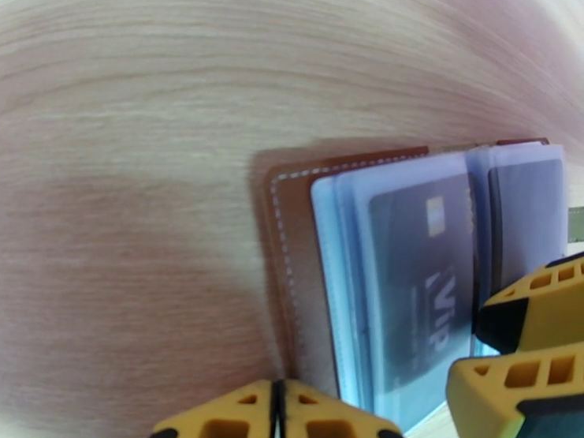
Where does the card holder at x=293, y=242 sit laterally compared with the fingertips (meters)? Answer in a sentence.
It's 0.004 meters to the right.
In the wrist image, what vertical offset does the card holder at x=293, y=242 have from the end effector's pointing axis (meters)? Tell me briefly.
About 0.041 meters up.
